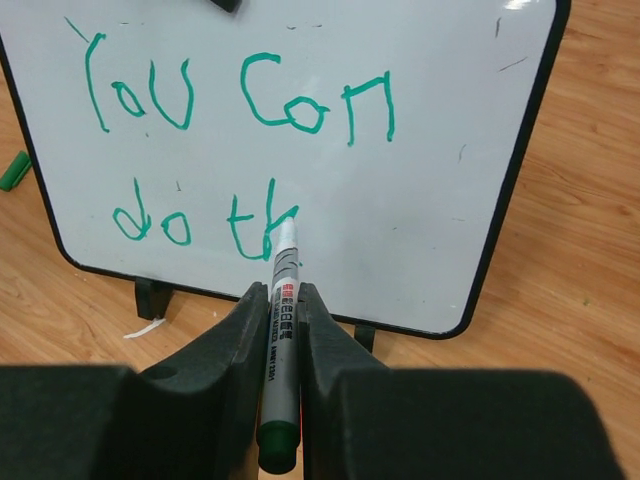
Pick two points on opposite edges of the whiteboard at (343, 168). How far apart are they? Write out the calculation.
Real span ≈ 29.6 cm
Endpoints: (34, 168), (517, 168)
Apparent span = 517 − 34 = 483 px
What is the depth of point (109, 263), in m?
0.32
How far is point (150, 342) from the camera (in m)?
0.32
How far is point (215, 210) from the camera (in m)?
0.27
